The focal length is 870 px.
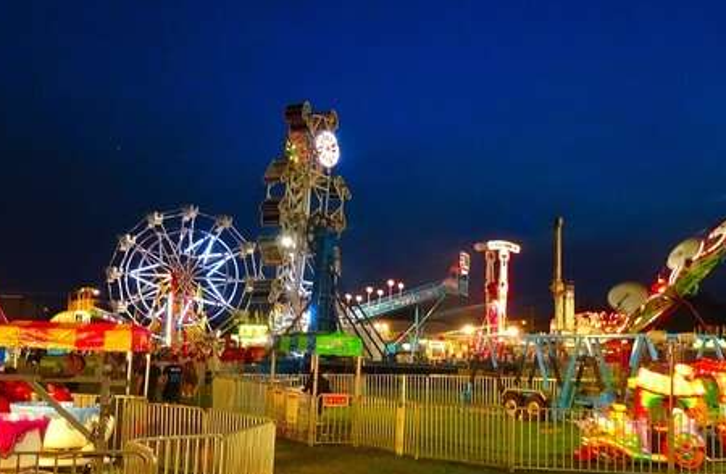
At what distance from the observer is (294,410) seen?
1529 centimetres

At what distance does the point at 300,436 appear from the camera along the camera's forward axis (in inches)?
585

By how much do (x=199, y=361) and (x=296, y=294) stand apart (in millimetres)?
19731

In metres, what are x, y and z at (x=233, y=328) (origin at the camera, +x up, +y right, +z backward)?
(-5.52, -7.83, -52.96)

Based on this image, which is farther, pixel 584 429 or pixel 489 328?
pixel 489 328

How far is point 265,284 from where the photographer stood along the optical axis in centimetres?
4720

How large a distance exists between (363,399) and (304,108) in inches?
1304

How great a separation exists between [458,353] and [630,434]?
1640 inches

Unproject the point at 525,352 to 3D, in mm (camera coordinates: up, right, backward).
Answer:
(-2860, 4021, -21455)

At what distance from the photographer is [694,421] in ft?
39.1

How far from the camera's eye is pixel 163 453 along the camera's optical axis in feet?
25.5

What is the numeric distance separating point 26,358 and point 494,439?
15.0 meters

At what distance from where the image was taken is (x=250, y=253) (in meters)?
45.8

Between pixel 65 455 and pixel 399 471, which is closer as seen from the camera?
pixel 65 455

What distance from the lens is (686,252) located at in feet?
67.6

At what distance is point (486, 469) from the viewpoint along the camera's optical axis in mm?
11669

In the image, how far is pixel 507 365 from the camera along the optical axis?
33561 millimetres

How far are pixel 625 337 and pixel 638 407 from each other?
4.72m

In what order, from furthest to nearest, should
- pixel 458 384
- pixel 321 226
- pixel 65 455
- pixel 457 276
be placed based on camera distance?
pixel 457 276, pixel 321 226, pixel 458 384, pixel 65 455

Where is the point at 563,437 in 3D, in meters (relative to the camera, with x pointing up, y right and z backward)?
(-3.03, 3.03, -13.02)

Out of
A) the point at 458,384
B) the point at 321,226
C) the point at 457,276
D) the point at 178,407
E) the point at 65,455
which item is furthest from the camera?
the point at 457,276

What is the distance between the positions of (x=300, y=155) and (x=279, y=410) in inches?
1233

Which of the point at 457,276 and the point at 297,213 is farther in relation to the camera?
the point at 457,276
